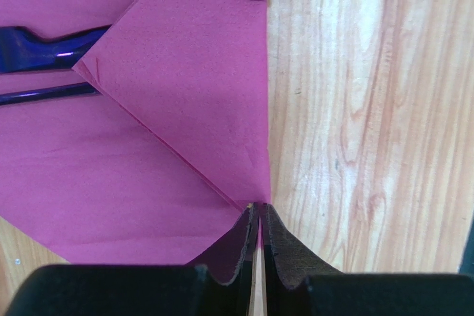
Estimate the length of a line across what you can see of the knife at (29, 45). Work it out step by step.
True size ≈ 1.7 cm
Edges: (29, 30), (31, 70)
Size in pixels = √((31 − 29)² + (70 − 30)²) = 40 px
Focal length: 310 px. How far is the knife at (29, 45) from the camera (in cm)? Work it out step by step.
Distance = focal length × true size / size in pixels = 310 × 1.7 / 40 = 13.2 cm
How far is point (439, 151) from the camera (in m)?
0.158
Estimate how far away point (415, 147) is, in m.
0.157
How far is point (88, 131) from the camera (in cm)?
14.6
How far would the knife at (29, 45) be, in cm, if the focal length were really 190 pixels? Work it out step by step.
Distance = focal length × true size / size in pixels = 190 × 1.7 / 40 = 8.1 cm
